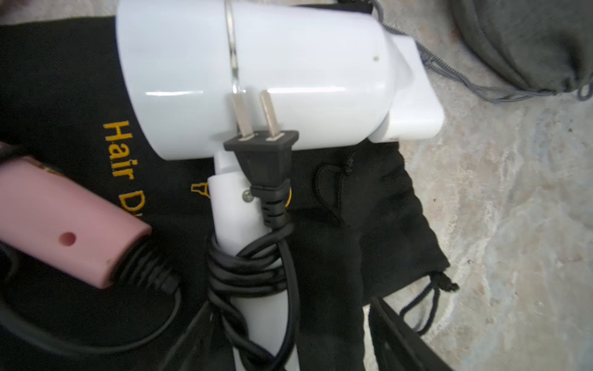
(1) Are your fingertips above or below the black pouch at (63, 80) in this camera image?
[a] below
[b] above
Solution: a
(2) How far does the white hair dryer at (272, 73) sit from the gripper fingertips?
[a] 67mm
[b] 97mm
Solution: b
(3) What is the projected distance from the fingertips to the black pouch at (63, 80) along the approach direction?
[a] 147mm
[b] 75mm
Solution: b
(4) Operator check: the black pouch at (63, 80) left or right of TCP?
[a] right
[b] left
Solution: b
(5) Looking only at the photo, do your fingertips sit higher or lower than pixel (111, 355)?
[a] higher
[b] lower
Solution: a
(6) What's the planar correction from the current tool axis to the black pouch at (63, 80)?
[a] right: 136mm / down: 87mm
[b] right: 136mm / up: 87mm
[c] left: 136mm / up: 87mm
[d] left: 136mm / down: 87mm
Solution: c
